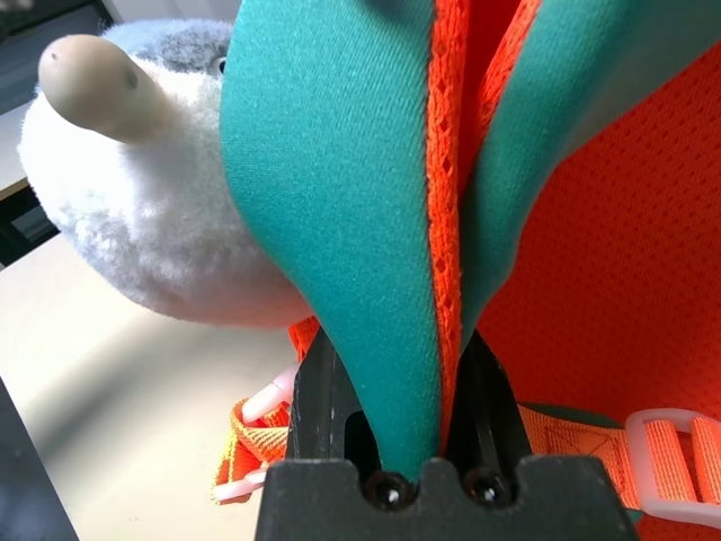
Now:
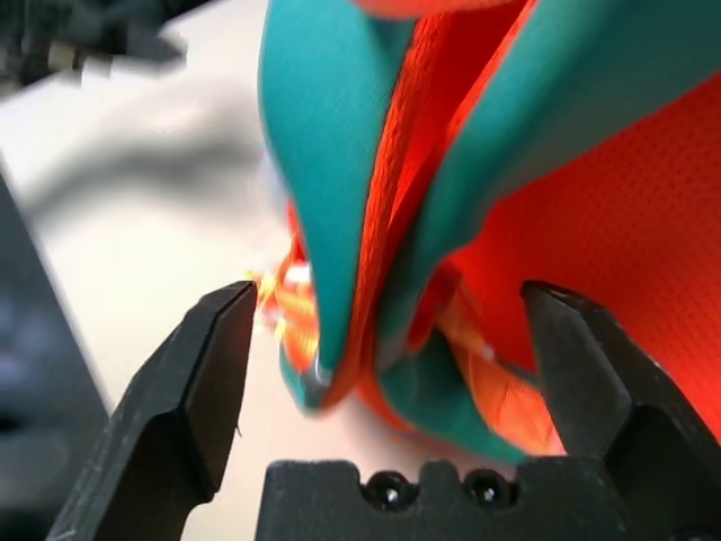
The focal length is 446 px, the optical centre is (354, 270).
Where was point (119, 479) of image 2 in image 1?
on the gripper
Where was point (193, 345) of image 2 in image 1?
on the gripper
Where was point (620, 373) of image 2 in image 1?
on the gripper
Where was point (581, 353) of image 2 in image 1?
on the gripper
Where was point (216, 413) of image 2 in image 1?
on the gripper
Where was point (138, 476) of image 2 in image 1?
on the gripper
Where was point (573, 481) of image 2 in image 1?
on the gripper
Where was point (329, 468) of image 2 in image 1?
on the gripper
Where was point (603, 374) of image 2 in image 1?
on the gripper
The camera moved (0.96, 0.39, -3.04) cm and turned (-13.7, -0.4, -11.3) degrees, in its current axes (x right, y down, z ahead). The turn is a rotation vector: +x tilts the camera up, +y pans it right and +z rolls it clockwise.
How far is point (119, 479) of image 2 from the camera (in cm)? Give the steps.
Match in image 1: it moves with the camera, so can't triangulate
Depth by eye ~ 6.4 cm
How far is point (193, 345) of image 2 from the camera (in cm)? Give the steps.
Match in image 1: it moves with the camera, so can't triangulate
Depth by eye ~ 9.1 cm
